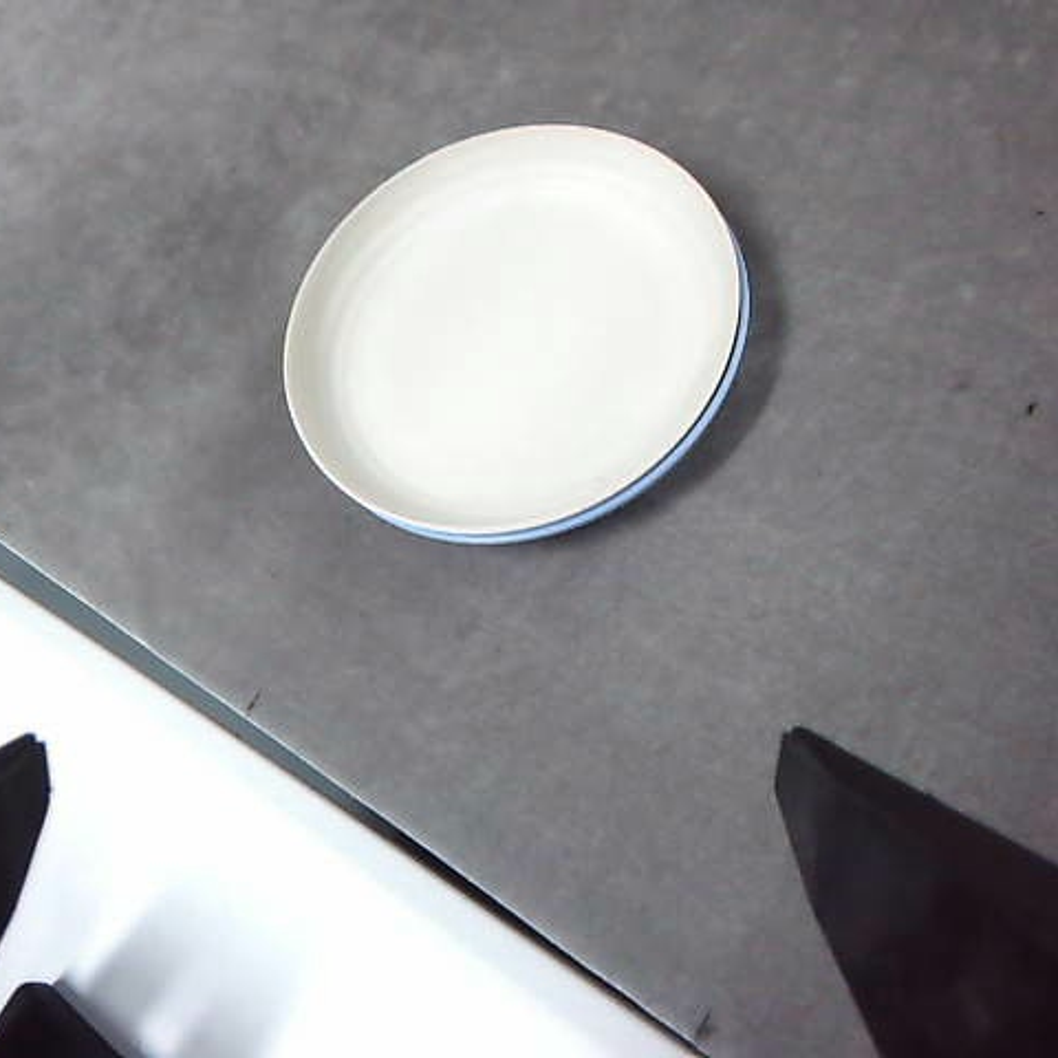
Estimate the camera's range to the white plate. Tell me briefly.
Estimated at 455 millimeters.
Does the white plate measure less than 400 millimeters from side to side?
Yes.
